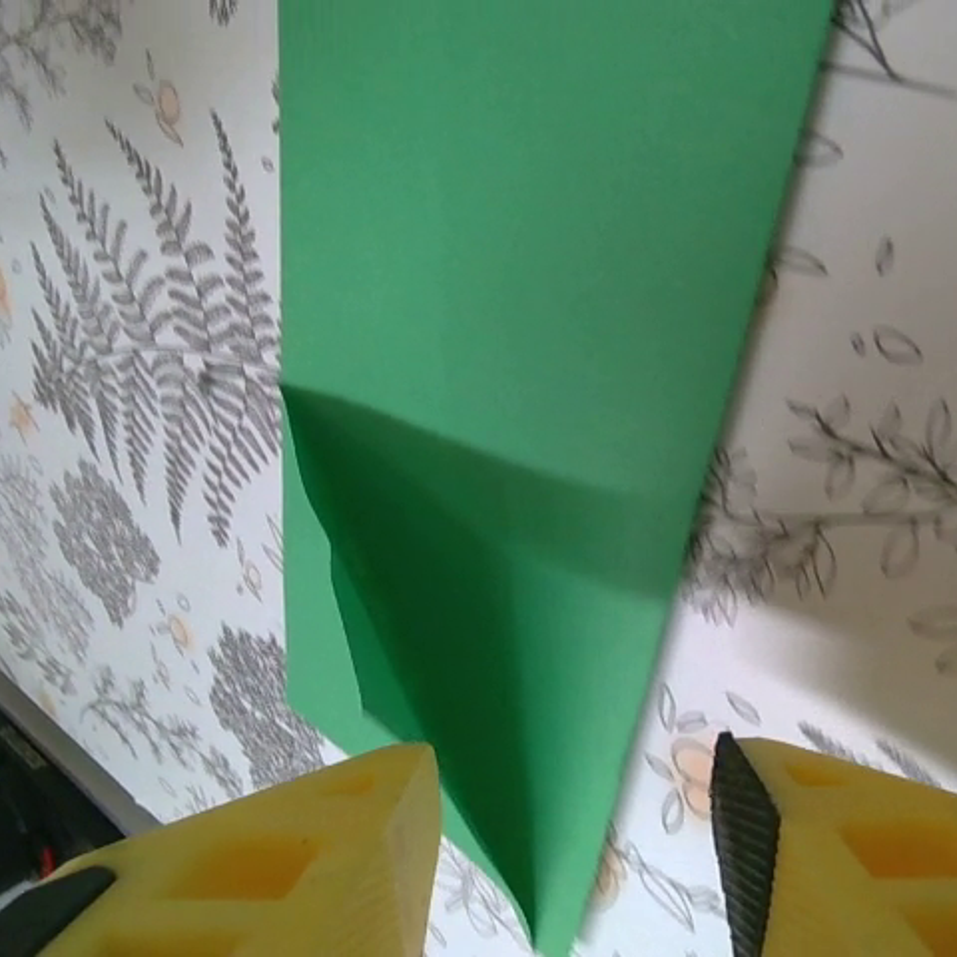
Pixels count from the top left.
**How far left/right, up/down and in/out from the fingertips is the green sheet seen at (533, 190) in cm? Round it. Just the number. Positive means right and down and forward.**
-1, -6, +5

